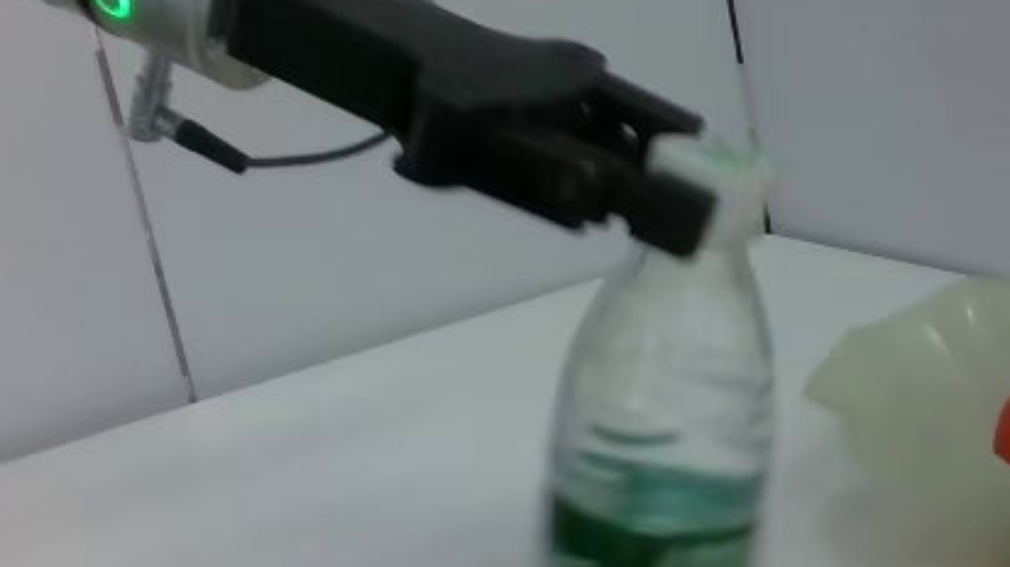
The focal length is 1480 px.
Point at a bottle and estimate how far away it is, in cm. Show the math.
Pixel: (661, 458)
Edges: (551, 460), (765, 481)
Apparent span = √((765 − 551)² + (481 − 460)²) = 215 px
Physical span ≈ 5.8 cm
Depth = focal length × physical span / apparent span = 1480 × 5.8 / 215 = 39.9 cm
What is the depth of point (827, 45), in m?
0.902
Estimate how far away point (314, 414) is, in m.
0.812
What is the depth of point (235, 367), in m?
0.891
